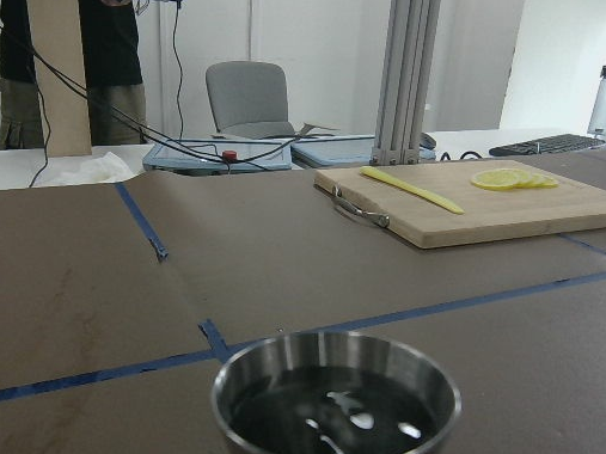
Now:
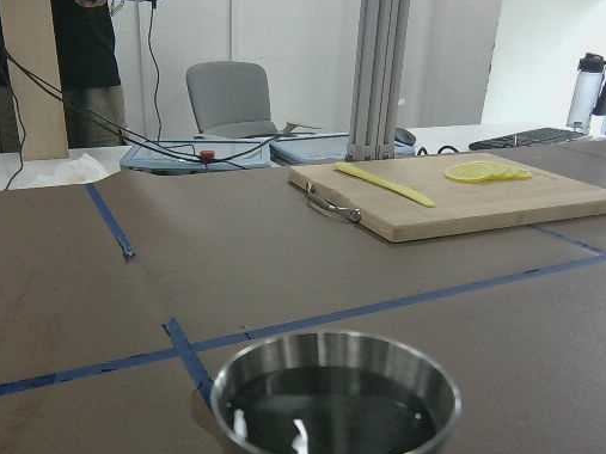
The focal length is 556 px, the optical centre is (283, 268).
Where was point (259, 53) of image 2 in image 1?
[278, 53]
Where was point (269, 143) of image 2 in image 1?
[290, 145]
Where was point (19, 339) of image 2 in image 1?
[60, 337]
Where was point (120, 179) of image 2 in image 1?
[148, 179]
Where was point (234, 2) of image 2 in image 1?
[255, 3]
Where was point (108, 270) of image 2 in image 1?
[142, 270]
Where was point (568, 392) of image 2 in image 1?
[603, 404]
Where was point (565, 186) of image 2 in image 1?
[593, 196]
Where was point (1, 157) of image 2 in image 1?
[26, 153]
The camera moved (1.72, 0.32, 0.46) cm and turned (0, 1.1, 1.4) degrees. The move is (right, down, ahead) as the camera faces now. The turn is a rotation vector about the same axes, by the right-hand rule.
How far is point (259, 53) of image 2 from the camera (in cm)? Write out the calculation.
Match in image 1: (278, 53)
Lens distortion: small
Without the rotation = (278, 53) rotated by (0, -1.1, -1.4) degrees = (262, 53)
Parallax in x = 262 − 259 = 3 px, too small to triangulate
Depth by eye ≈ 265.8 cm
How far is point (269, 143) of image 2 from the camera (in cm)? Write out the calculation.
Match in image 1: (290, 145)
Lens distortion: small
Without the rotation = (290, 145) rotated by (0, -1.1, -1.4) degrees = (276, 145)
Parallax in x = 276 − 269 = 7 px, too small to triangulate
Depth by eye ≈ 126.6 cm
